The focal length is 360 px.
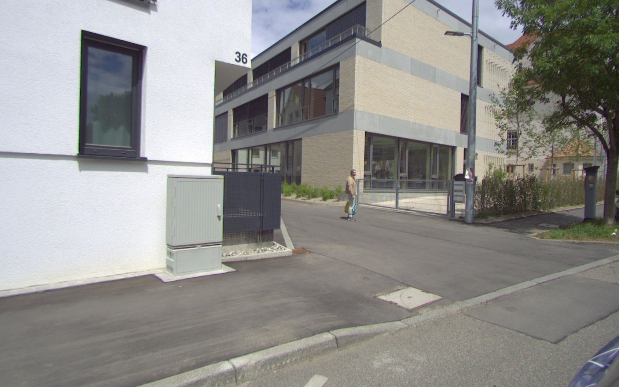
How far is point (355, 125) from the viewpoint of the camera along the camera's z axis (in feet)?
58.1

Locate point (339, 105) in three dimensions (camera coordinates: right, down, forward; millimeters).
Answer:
(1554, -4372, 18608)

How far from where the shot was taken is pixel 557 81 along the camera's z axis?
31.3 feet

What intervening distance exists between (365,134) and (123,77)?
14196 millimetres

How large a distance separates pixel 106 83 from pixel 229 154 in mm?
27910

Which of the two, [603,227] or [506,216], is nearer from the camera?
[603,227]

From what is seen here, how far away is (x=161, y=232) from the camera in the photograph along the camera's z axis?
546cm

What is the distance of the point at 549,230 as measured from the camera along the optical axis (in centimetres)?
1045

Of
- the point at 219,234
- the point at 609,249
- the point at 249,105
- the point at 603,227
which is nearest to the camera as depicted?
the point at 219,234

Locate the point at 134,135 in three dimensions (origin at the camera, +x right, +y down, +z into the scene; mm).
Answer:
(-2581, -825, 5344)

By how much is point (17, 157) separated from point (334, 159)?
1563cm

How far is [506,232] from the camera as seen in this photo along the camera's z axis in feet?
33.3

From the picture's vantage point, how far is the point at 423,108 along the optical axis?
2136 cm

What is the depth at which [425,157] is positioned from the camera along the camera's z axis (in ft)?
86.2

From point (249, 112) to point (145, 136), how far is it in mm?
24700

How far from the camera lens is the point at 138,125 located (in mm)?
5292

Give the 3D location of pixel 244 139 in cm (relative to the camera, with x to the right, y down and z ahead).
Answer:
(-526, -422, 2959)

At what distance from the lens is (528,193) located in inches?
570

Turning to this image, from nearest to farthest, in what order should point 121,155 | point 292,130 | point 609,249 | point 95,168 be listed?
1. point 95,168
2. point 121,155
3. point 609,249
4. point 292,130

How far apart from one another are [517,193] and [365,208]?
5845mm

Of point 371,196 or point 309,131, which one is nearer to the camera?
point 371,196

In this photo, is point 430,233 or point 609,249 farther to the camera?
point 430,233

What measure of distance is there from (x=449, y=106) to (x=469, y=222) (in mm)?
13545
